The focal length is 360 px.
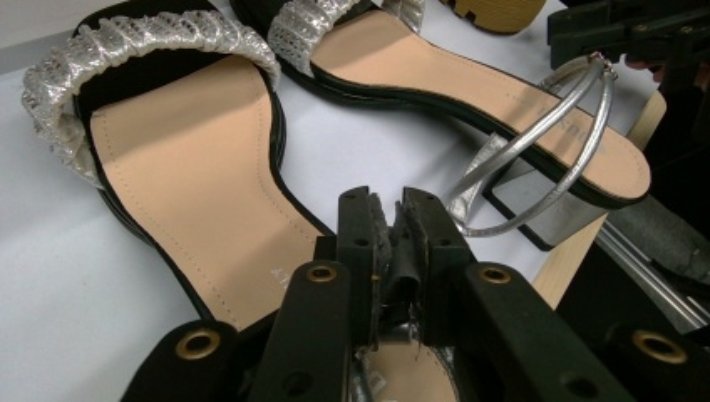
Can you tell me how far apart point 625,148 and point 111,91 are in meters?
0.241

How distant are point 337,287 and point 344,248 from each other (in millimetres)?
13

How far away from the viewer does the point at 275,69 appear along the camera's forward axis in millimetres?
184

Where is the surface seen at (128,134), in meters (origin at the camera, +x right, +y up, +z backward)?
(-0.094, 0.028, -0.150)

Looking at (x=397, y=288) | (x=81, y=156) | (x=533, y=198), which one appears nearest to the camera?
(x=397, y=288)

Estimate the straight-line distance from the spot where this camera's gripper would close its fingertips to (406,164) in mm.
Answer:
96

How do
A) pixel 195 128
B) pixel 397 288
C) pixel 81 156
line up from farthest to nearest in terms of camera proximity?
pixel 195 128 → pixel 81 156 → pixel 397 288

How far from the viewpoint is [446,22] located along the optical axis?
0.283m

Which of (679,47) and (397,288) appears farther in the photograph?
(679,47)

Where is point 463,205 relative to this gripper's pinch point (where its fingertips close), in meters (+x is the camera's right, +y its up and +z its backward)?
(0.043, 0.006, -0.062)

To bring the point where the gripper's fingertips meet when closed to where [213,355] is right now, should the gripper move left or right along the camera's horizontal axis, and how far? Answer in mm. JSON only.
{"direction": "left", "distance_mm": 31}

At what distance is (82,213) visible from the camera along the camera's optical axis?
5.73 inches

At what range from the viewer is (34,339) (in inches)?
4.84

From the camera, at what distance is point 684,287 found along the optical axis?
3.454 feet

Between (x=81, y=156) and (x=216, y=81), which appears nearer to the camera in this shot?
(x=81, y=156)

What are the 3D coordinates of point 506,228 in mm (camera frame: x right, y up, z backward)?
(67, -12, -160)

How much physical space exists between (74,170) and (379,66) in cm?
15.7

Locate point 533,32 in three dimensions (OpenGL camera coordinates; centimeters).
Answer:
(15.5, 14.6, -31.3)

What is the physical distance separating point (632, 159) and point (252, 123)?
0.184m

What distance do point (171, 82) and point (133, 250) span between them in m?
0.078

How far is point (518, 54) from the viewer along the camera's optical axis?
290 mm

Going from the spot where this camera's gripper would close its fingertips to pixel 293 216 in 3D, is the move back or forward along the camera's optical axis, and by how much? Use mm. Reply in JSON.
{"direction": "forward", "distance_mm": 35}

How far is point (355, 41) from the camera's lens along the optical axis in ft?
0.714

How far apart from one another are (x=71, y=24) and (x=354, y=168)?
15.3 cm

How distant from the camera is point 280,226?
0.476ft

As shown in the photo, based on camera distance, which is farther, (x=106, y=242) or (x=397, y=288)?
(x=106, y=242)

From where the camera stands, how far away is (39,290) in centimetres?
13.0
